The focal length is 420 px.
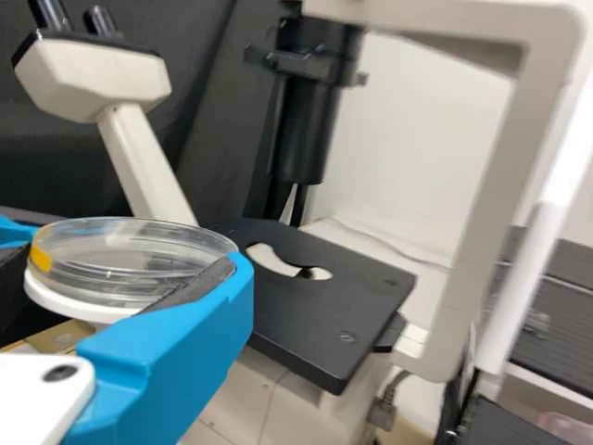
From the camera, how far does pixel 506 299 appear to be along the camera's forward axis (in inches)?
11.07

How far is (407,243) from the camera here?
1009 mm

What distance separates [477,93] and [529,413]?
0.719 m

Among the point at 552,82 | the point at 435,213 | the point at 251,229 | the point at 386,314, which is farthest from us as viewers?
the point at 435,213

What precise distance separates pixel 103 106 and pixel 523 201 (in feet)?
1.132

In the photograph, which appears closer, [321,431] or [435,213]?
[321,431]

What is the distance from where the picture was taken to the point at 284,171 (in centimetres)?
30.4

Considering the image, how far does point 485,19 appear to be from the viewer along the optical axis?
221 mm

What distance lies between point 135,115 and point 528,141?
1.069ft

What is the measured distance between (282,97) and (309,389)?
0.672ft

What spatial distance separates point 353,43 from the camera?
27.0 centimetres

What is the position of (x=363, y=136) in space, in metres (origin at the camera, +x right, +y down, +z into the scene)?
(0.164, -0.207, 1.018)

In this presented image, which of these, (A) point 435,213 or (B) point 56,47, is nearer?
(B) point 56,47

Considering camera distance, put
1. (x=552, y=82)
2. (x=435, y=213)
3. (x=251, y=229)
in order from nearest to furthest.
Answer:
1. (x=552, y=82)
2. (x=251, y=229)
3. (x=435, y=213)

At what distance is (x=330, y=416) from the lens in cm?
27.8

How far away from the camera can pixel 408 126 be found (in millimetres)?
953

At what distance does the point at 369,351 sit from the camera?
0.264 meters

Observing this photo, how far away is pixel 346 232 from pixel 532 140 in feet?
2.664

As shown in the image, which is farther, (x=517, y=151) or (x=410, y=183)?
(x=410, y=183)

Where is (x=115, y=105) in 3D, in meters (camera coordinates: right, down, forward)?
(-0.164, -0.105, 0.380)

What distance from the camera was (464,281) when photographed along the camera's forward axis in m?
0.249

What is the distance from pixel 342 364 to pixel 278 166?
0.475ft

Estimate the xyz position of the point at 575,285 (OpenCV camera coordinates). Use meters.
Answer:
(0.366, 0.083, 0.549)
